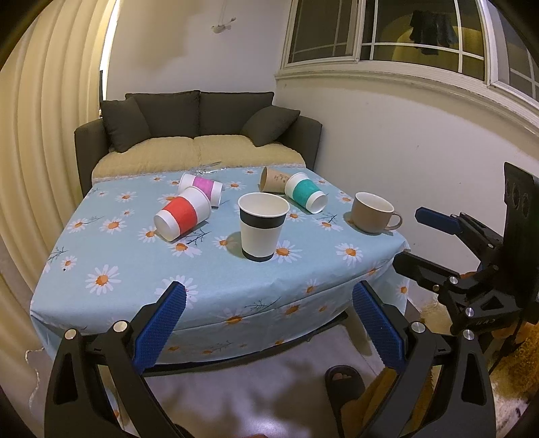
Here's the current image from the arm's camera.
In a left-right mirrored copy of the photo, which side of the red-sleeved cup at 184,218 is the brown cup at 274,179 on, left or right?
left
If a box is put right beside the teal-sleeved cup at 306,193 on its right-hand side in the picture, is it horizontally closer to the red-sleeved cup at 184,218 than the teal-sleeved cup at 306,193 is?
no
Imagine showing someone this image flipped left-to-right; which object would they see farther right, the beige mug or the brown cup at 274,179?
the brown cup
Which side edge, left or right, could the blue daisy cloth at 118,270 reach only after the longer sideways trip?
right
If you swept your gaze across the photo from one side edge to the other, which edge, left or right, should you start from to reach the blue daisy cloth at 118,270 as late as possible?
right
